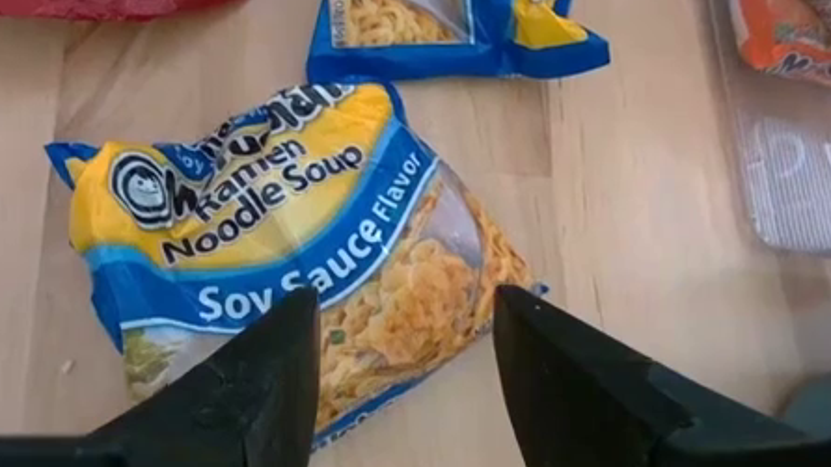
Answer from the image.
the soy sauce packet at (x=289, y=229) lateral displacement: 1.2 inches left
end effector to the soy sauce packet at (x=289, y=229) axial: 2.1 inches
